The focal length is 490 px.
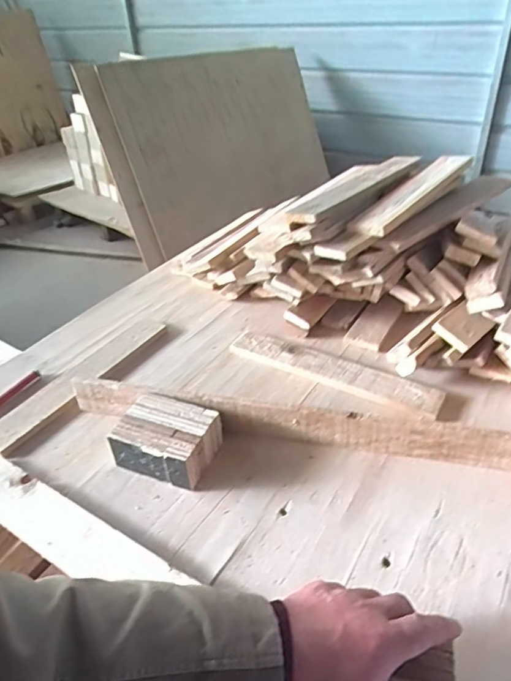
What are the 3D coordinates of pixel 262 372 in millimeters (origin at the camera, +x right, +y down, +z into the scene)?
(12, 53, 810)

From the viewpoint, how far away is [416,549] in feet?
1.765

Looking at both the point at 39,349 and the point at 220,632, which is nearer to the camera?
the point at 220,632

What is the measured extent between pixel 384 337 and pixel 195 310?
38.9cm

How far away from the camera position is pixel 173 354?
2.855ft

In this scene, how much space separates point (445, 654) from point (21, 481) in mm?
524

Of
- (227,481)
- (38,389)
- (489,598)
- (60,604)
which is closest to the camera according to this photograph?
(60,604)

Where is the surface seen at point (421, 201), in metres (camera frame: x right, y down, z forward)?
(0.275, -0.231, 0.807)

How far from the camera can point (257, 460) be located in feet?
2.149

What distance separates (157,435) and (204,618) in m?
0.308

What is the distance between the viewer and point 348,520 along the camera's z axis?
576 mm

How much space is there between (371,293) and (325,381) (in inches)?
8.16

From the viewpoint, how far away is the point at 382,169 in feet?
3.066

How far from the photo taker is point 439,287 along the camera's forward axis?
0.794 meters

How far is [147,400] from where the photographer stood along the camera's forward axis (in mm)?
675

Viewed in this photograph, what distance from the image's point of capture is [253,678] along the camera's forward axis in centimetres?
32.4

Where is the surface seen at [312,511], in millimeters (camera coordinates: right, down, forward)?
(69, 207, 589)

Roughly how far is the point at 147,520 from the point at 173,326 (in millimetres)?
433

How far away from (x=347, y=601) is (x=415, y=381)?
43.4cm

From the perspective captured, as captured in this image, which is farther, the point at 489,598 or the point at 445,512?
the point at 445,512

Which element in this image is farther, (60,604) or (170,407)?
(170,407)

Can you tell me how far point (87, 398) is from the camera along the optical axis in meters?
0.739

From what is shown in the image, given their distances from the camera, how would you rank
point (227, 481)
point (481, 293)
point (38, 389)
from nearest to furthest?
1. point (227, 481)
2. point (481, 293)
3. point (38, 389)
